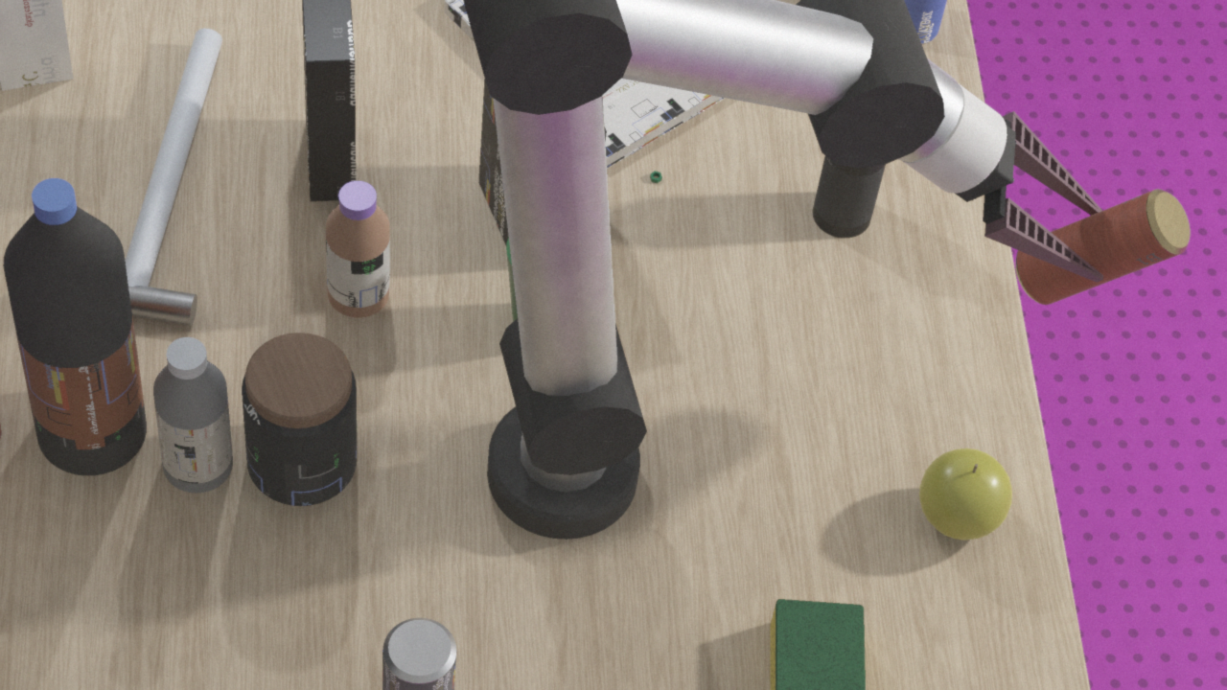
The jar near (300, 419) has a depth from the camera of 6 ft.
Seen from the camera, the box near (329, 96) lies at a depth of 7 ft.
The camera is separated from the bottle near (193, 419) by 6 ft.
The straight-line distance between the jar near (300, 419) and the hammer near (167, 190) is 1 ft.
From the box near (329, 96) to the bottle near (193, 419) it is 1 ft.
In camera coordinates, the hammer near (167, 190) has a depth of 7 ft.
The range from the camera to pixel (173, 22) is 8 ft.
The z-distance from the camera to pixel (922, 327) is 7 ft.
